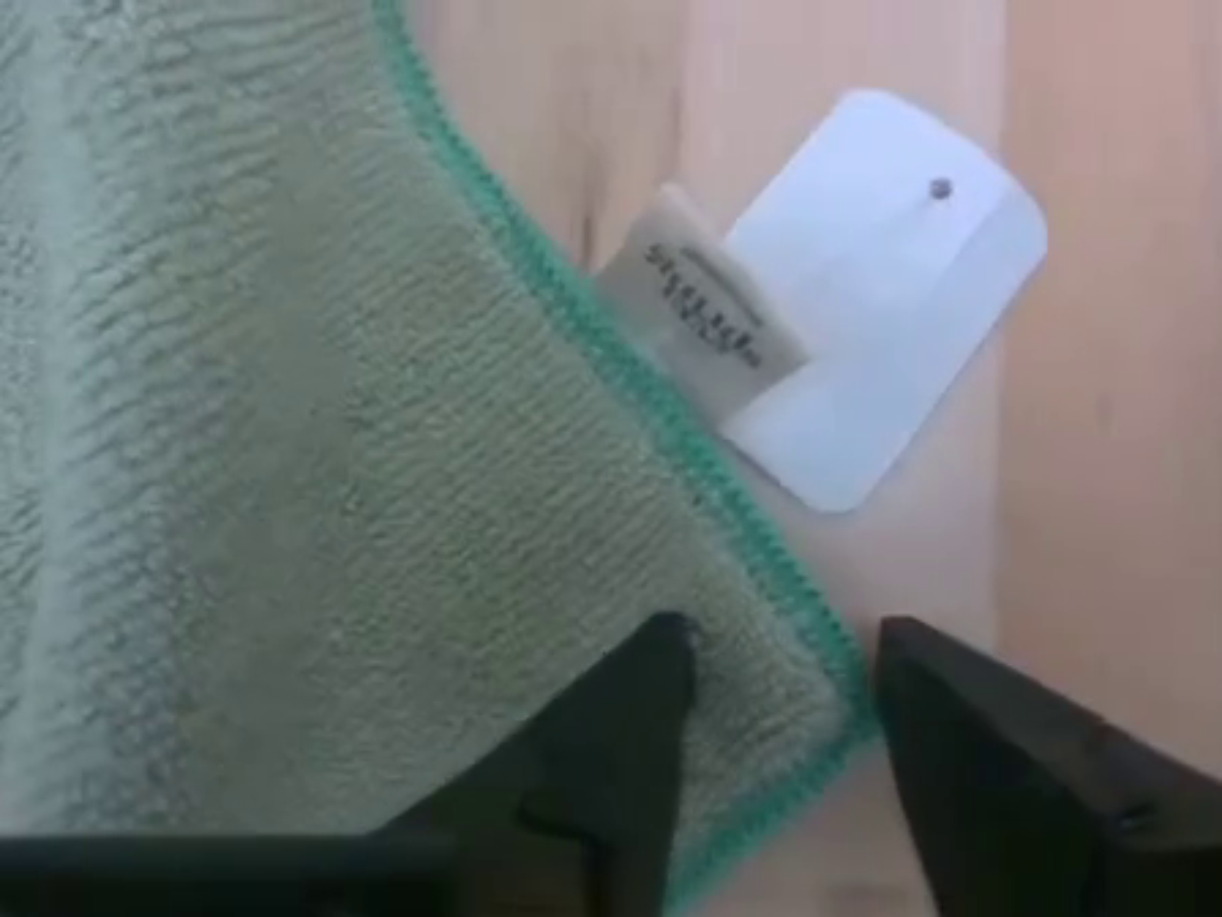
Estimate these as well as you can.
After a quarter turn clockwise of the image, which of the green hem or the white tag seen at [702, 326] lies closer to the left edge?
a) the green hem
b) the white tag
a
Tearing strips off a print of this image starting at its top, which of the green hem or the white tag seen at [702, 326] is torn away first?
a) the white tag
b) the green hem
a
